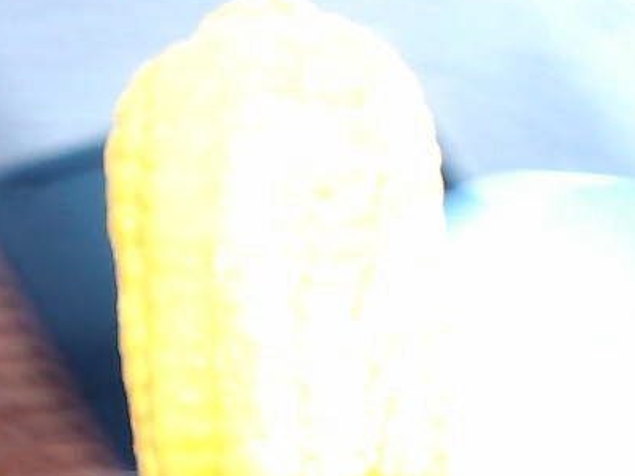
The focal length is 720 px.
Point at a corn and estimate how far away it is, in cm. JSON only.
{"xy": [275, 183], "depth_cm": 8.1}
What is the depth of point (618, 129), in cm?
54.9
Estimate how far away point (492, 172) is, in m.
0.483
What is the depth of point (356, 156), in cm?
8.4
